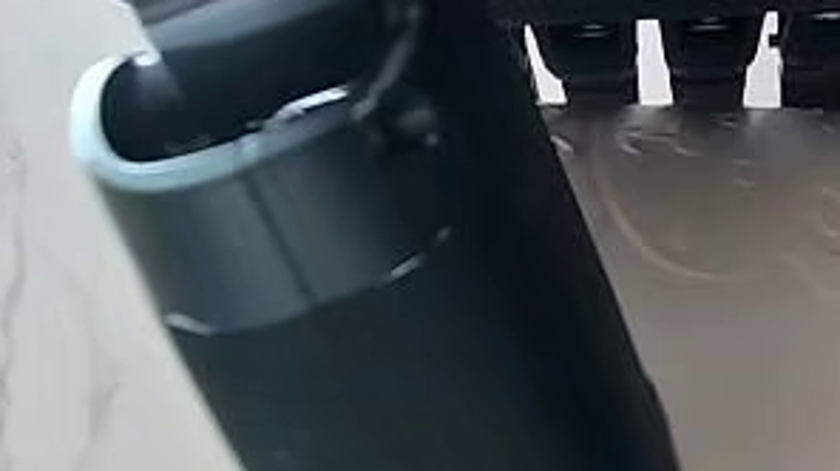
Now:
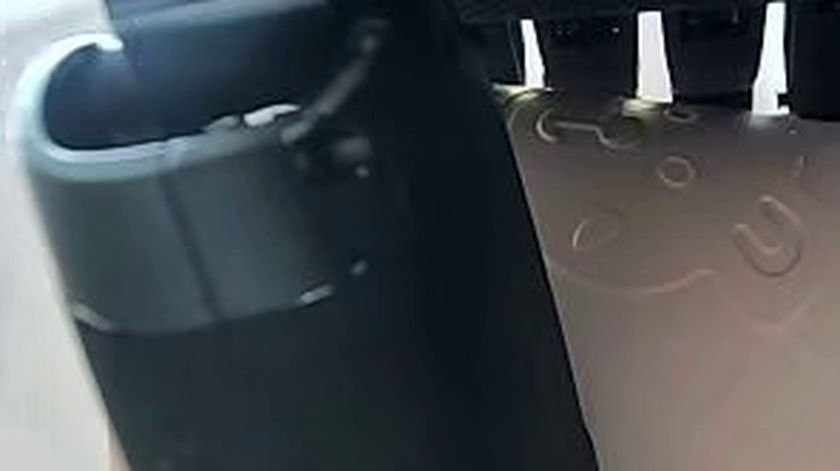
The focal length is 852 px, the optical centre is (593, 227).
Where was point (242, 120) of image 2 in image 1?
moved
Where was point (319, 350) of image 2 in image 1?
on the gripper
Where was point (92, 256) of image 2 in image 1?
on the gripper
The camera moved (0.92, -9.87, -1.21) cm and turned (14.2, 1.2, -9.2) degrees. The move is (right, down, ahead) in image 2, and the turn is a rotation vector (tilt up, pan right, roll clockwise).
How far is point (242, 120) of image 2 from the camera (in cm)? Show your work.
In image 1: it moved, so can't triangulate
Depth ~ 5.7 cm
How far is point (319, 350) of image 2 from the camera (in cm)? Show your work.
In image 1: it moves with the camera, so can't triangulate
Depth ~ 6.0 cm
